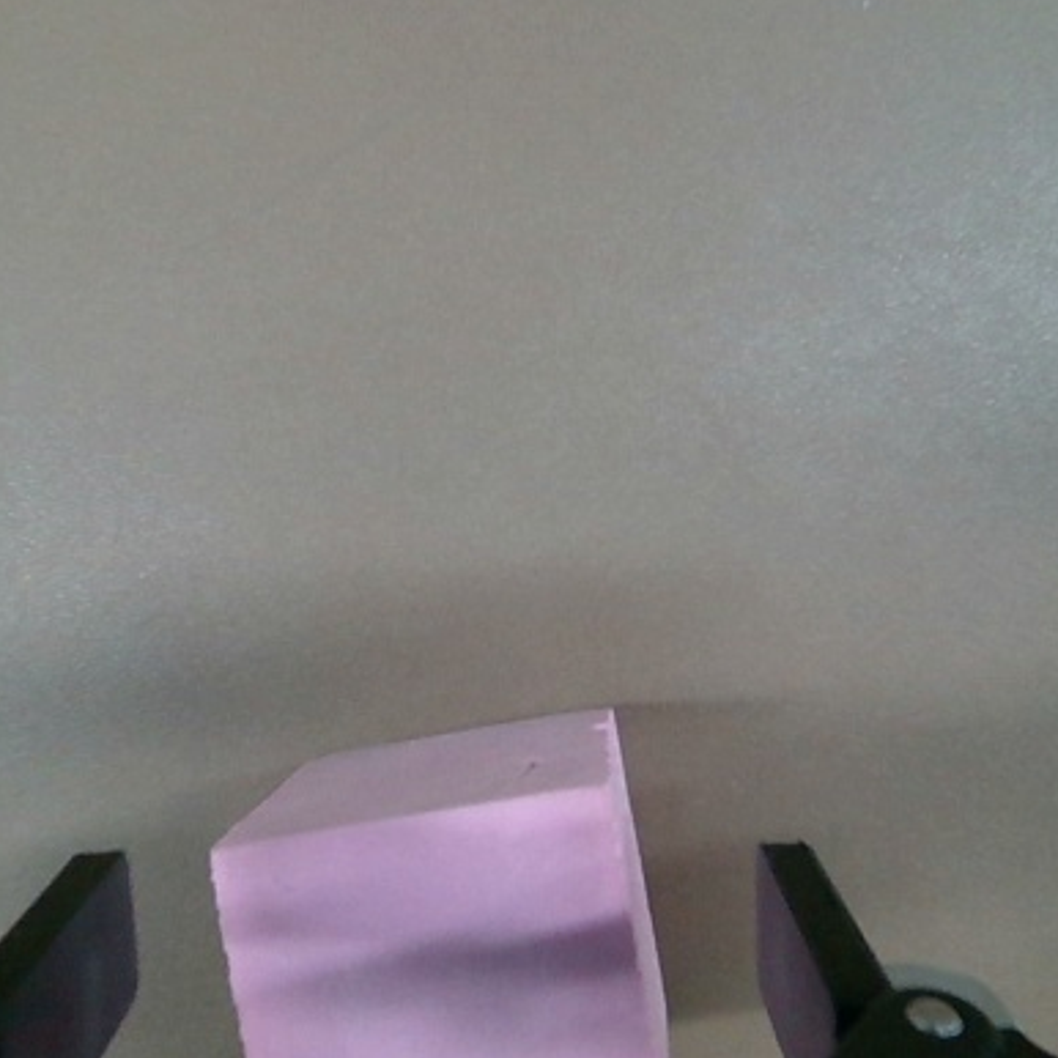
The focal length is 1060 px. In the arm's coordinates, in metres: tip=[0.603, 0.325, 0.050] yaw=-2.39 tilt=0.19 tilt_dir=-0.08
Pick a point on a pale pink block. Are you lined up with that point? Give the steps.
Pale pink block: at (448, 938)
Going straight down, the gripper lands at: (449, 861)
Error right in the picture ≈ 0.003 m
Error up in the picture ≈ -0.006 m
Picture right, in the arm's axes = (cos(yaw), sin(yaw)) = (cos(-2.39), sin(-2.39)) = (-0.731, -0.683)
Picture up, in the arm's axes = (-sin(yaw), cos(yaw)) = (0.683, -0.731)
Move = error right × picture right + error up × picture up = 0.003 × (-0.731, -0.683) + (-0.006) × (0.683, -0.731) = (-0.006, 0.002) m
New position = tip + move = (0.603, 0.325) + (-0.006, 0.002) = (0.597, 0.327) m
Length of the move = √((-0.006)² + 0.002²) = 0.006 m
Lined up (within 0.02 m)? 0.006 < 0.02, so yes
